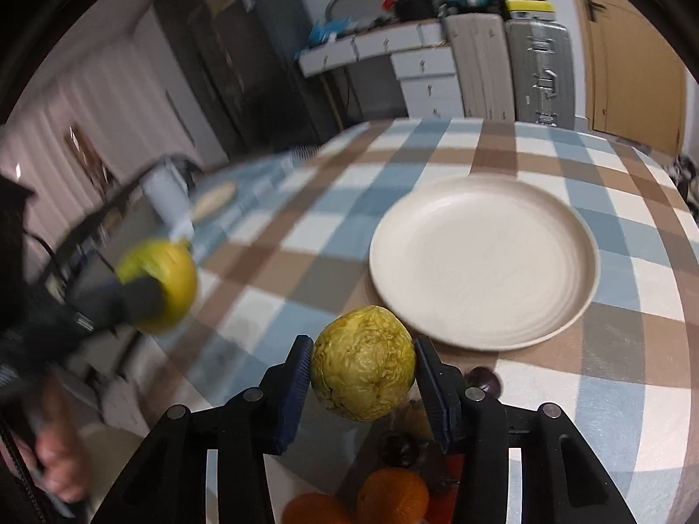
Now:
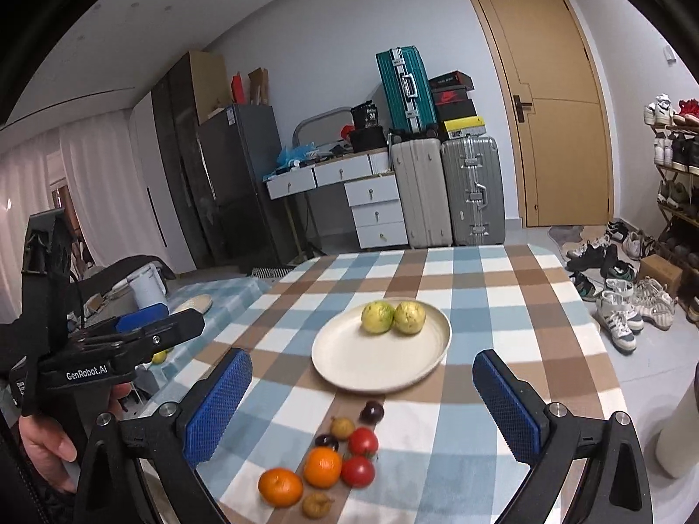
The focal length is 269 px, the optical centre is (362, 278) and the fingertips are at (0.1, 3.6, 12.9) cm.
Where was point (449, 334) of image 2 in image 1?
[592, 250]
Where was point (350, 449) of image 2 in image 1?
[442, 468]
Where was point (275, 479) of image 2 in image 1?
out of view
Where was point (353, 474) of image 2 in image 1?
[447, 518]
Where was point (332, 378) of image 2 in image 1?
[406, 308]
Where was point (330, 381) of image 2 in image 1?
[401, 314]
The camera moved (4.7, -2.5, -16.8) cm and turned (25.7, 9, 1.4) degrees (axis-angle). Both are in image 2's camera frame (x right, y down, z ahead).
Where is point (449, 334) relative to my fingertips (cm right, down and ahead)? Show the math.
In image 1: (592, 250)
Lens distortion: too large to triangulate
Depth ≈ 35.2 cm
Right of the camera ≈ 11.9 cm
Down from the camera ≈ 7.8 cm
Offset = (right, down, depth) - fingertips = (11.9, 7.8, 35.2) - (0.1, 3.6, 12.9) = (11.8, 4.2, 22.3) cm
Between the fingers? no
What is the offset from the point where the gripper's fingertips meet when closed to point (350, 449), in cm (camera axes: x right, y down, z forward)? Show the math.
In image 1: (442, 468)
Lens distortion: large, but it mostly cancels out here
Corrected for the turn = (442, 468) rotated by (-25.7, -9, -1.4) degrees = (442, 735)
Parallax in y = 735 - 449 = 286 px
Pixels from centre = 735 - 278 = 457 px
Depth = (focal length * move down - pixels from centre * move ahead) / parallax = (269 * (-2.5) - 457 * (-16.8)) / 286 = (-672.5 - (-7677.6)) / 286 = 7005.1 / 286 = 24.5 cm
Right of the camera ≈ -1.3 cm
Down from the camera ≈ 18.3 cm
Offset = (right, down, depth) - fingertips = (-1.3, 18.3, 24.5) - (0.1, 3.6, 12.9) = (-1.4, 14.7, 11.6) cm
Between the fingers? no
